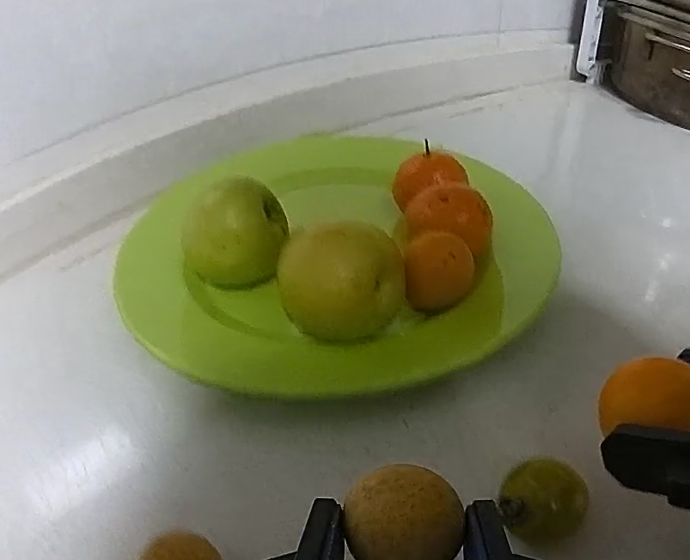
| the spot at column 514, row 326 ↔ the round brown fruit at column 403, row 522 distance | 11.9 cm |
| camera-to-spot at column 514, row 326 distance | 20.3 cm |
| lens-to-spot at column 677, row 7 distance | 42.7 cm |
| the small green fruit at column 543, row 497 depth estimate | 13.7 cm |
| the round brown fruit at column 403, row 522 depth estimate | 10.3 cm |
